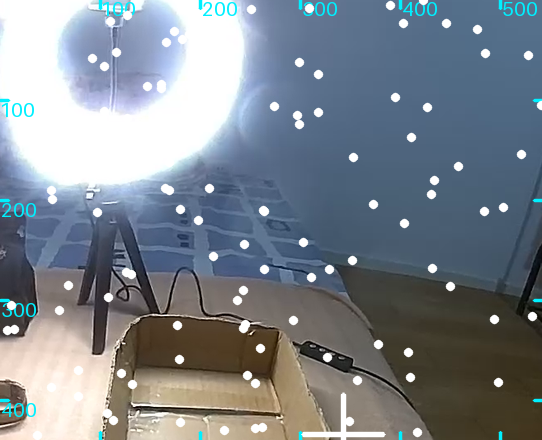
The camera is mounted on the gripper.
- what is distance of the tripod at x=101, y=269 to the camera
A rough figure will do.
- Roughly 2 feet.
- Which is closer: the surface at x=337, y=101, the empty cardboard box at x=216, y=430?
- The empty cardboard box at x=216, y=430.
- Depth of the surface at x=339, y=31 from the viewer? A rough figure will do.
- Roughly 6 feet.
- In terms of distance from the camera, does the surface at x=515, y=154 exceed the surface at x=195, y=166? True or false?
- True.
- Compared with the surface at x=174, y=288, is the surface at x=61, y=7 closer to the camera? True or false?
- True.
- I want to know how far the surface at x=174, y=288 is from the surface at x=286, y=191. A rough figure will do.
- Roughly 4 feet.
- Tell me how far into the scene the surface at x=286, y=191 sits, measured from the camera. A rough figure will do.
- Roughly 6 feet.
